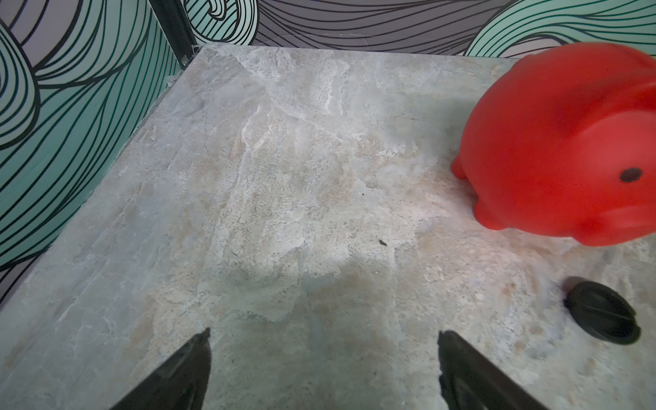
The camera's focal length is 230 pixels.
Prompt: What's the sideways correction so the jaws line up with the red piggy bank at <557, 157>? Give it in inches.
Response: That's 4.8in to the right.

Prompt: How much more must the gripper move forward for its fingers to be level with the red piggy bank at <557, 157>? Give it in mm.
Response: That'd be 55mm.

